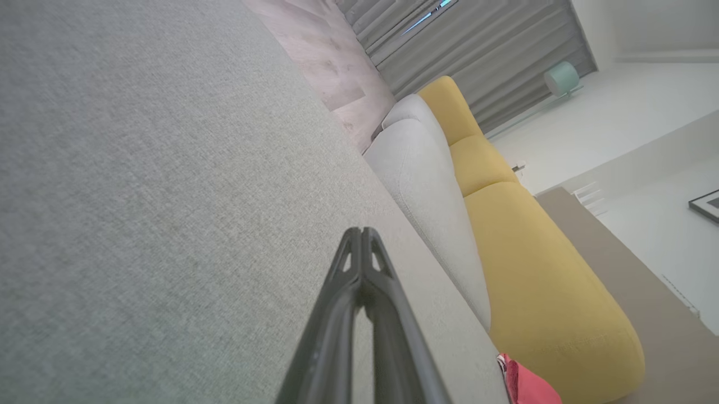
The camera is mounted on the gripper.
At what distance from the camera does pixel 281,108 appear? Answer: 27.8 centimetres.
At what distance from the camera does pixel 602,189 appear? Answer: 168.3 centimetres.
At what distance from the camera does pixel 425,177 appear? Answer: 83.0 centimetres.
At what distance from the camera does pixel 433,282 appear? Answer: 38.9 centimetres.
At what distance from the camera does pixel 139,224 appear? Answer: 12.8 centimetres.
